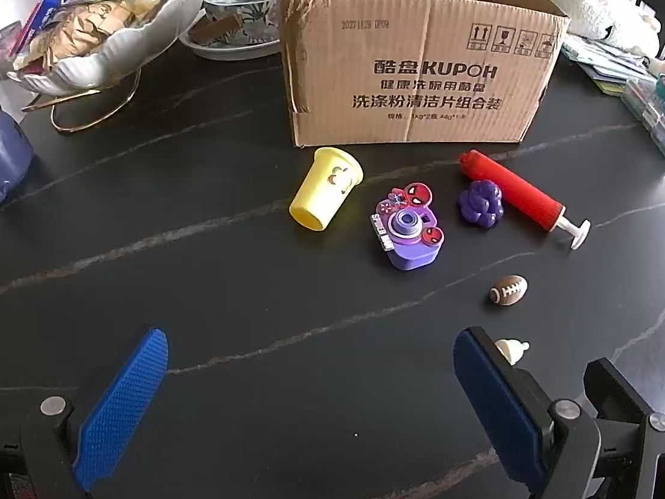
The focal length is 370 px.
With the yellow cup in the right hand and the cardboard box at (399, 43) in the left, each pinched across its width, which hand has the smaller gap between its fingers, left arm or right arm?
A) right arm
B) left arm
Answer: A)
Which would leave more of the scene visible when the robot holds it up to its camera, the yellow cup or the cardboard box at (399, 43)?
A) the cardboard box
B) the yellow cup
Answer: B)
